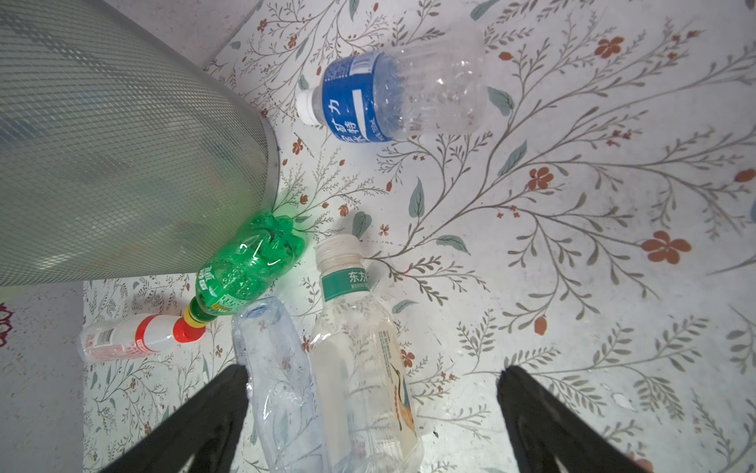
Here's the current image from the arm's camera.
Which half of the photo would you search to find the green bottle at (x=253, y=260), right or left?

Left

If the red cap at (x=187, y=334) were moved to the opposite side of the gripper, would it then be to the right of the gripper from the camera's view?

Yes

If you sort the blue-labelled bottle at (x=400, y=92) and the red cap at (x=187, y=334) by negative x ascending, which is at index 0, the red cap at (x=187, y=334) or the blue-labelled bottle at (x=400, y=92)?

The blue-labelled bottle

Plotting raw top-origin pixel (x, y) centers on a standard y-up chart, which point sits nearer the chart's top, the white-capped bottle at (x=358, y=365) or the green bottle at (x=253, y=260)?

The white-capped bottle

